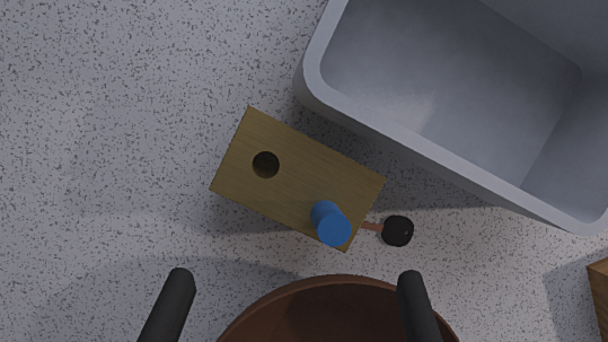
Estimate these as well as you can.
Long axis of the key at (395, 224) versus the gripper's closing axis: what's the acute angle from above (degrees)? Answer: 13 deg
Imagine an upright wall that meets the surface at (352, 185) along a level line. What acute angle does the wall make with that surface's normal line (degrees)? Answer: 0 deg
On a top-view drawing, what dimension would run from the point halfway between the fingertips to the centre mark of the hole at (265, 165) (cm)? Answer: 3.5 centimetres
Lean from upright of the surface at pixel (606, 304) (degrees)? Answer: 0 deg
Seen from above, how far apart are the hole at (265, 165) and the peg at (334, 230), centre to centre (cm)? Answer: 4.5 centimetres
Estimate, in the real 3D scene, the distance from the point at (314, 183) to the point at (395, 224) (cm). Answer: 9.6 centimetres
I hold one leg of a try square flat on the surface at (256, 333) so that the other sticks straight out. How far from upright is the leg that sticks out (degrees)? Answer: 44 deg
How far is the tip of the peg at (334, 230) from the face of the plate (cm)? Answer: 3.3 centimetres
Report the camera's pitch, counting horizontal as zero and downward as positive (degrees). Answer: 81 deg
